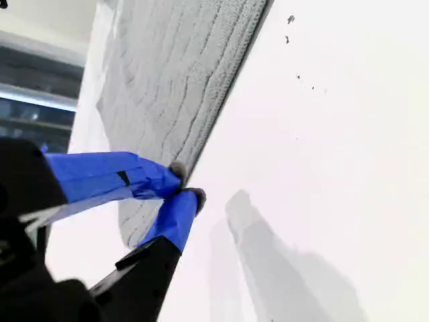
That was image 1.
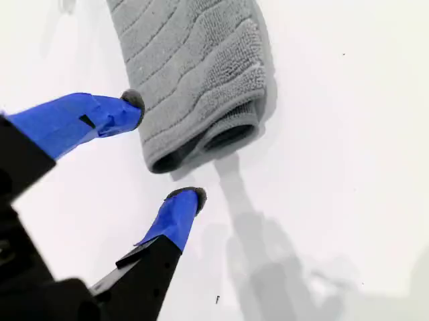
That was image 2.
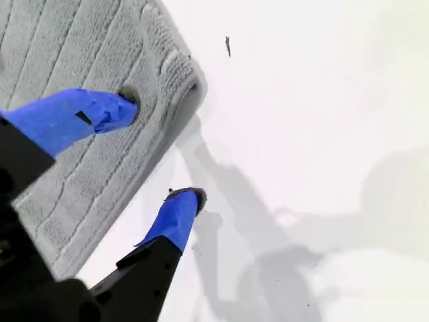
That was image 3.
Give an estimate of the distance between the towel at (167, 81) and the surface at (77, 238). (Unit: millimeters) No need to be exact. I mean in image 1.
~307 mm
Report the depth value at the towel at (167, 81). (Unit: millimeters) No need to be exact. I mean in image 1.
~224 mm
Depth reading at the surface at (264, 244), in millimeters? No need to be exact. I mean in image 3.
~157 mm
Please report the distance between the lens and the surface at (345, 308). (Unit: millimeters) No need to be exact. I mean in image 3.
~145 mm
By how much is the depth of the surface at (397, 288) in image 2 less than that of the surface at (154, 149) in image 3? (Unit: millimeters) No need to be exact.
51 mm
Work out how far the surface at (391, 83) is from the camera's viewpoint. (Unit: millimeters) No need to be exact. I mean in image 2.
~127 mm
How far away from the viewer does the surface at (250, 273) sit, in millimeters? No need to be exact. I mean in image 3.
~162 mm
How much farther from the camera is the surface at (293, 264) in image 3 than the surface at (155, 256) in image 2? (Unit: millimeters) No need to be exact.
62 mm
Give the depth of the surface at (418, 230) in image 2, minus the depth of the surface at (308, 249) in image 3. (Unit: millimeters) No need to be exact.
-29 mm
